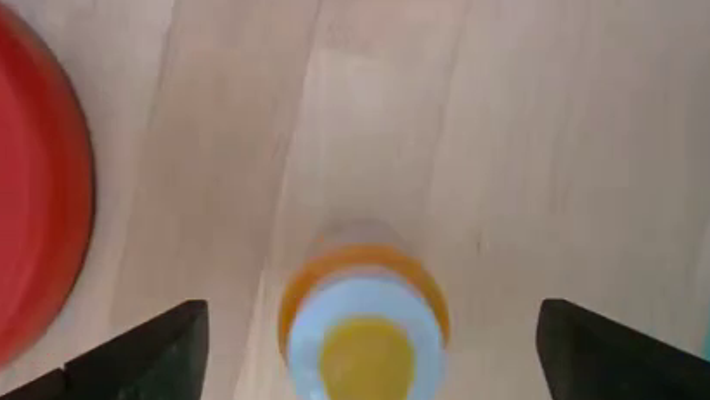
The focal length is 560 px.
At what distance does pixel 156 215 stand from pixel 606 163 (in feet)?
0.474

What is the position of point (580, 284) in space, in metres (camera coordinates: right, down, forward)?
(0.072, 0.027, 0.181)

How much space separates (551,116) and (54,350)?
0.580 ft

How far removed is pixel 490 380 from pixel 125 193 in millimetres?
132

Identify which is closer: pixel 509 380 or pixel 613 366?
pixel 613 366

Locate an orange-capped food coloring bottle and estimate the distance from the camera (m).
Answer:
(364, 341), 0.077 m

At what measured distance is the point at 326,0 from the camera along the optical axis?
179 millimetres

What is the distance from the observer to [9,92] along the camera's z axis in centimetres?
15.3

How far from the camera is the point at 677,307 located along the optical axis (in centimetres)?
18.2

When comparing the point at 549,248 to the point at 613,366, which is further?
the point at 549,248

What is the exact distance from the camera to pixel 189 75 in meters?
0.178

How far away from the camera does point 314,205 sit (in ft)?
0.586

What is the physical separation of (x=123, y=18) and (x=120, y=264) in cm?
7.8

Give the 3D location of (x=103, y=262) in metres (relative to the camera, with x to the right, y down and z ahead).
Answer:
(-0.081, 0.020, 0.176)

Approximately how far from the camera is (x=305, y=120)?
0.179m

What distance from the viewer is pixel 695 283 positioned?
0.182 metres

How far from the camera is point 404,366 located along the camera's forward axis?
78 mm
